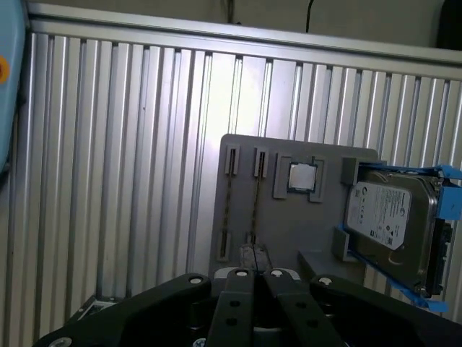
**What gripper opening do I need for the small square processor? Measure in centimeters.**
Around 3.3 cm across.

**How far apart are the small square processor @ column 302, row 177 and the grey holder @ column 289, row 231 in real space, point to point? Measure in centimeters.**
Straight line: 7.4 cm.

